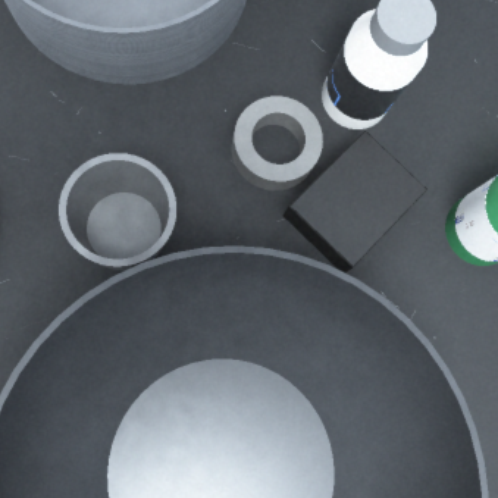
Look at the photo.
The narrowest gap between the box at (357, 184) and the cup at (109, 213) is 2.6 inches.
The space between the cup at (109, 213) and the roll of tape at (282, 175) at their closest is 2.0 inches.
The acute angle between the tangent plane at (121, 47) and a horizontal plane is 89°.
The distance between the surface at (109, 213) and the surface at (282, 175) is 4.1 inches.
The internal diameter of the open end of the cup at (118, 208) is 2.1 inches.
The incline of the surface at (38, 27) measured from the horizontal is 89°.
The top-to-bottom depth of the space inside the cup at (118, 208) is 1.7 inches.
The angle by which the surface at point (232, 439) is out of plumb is 90°.
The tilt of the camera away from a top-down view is 13°.
